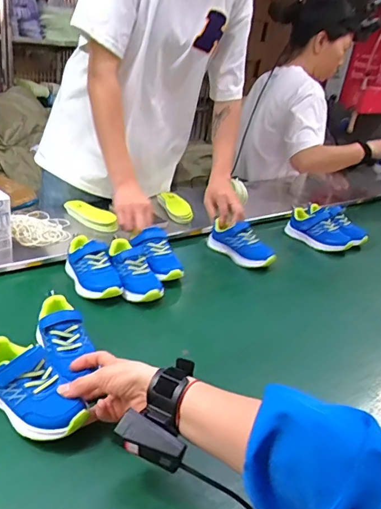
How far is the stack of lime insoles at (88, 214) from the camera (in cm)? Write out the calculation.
Edge pixels: (63, 206), (118, 226)
Real size across the view ≈ 13.3 cm
Apparent size = √((118 − 63)² + (226 − 206)²) = 59 px
Focal length ≈ 440 px
Depth = focal length × real size ÷ apparent size = 440 × 13.3 ÷ 59 = 99.2 cm
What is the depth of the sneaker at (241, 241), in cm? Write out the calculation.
Edge pixels: (213, 225), (274, 261)
Real size across the view ≈ 15.8 cm
Apparent size = √((274 − 213)² + (261 − 225)²) = 71 px
Depth = focal length × real size ÷ apparent size = 440 × 15.8 ÷ 71 = 97.9 cm
